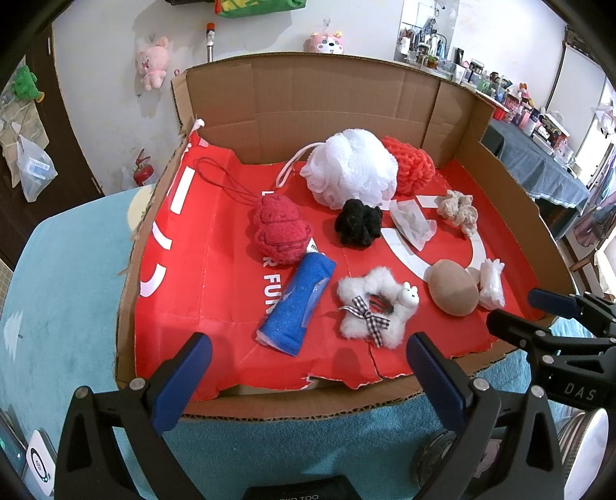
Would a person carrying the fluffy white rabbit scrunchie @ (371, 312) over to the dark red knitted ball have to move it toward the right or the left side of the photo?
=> Left
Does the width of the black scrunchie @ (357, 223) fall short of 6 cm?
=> Yes
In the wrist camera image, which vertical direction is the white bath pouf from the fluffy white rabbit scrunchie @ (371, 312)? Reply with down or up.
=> Up
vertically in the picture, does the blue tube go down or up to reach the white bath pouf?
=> Up
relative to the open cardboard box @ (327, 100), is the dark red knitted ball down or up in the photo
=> Down
